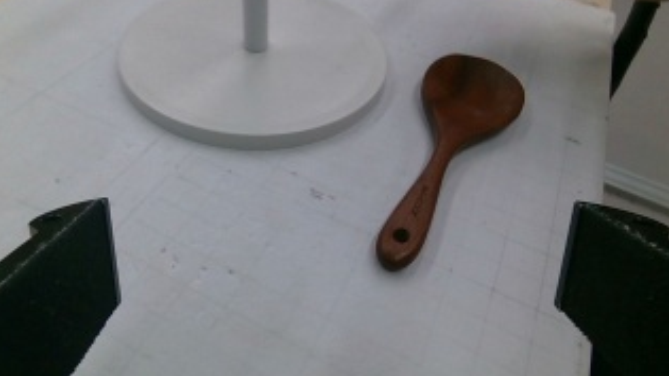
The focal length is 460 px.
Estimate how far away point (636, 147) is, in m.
1.139
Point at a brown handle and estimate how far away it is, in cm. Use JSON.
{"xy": [404, 230], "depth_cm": 25.5}
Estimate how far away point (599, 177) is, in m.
0.313
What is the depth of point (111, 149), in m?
0.298
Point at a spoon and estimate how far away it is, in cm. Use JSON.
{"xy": [474, 94], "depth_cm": 34.3}
